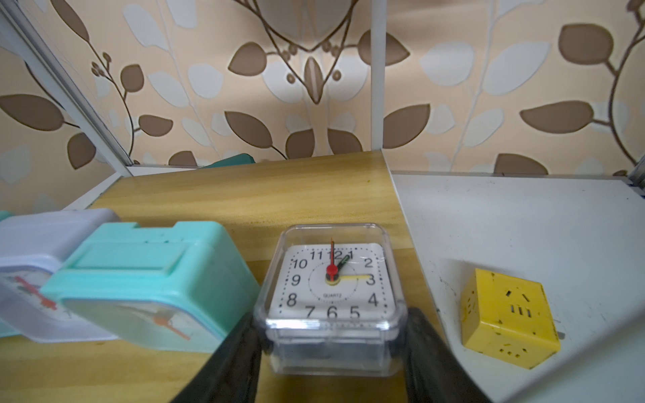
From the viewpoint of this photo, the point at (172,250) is 85mm away.
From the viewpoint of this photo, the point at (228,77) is 448mm away.
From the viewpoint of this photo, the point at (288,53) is 401mm away.
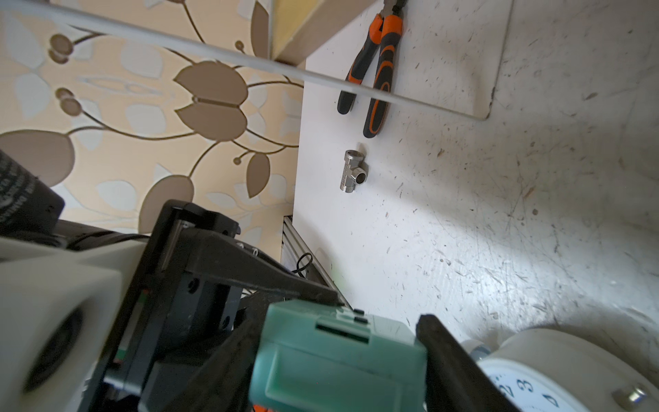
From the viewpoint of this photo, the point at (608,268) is 121mm away.
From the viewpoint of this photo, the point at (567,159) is 134mm away.
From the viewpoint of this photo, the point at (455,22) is 191mm away.
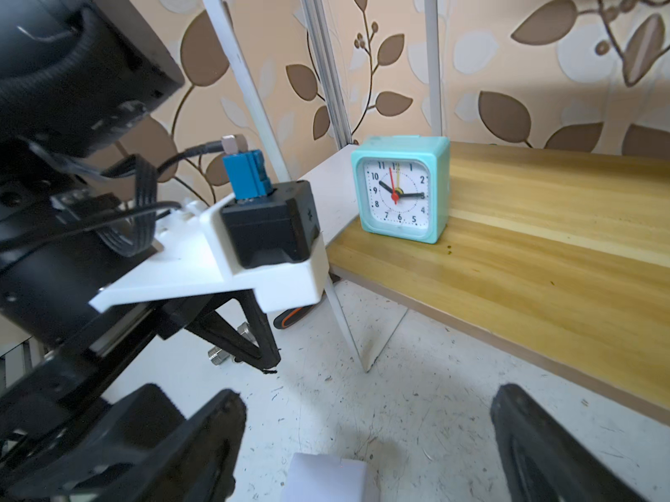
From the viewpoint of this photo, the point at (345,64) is 674mm away.
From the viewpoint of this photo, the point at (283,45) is 635mm away.
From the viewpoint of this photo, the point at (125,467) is 122mm away.
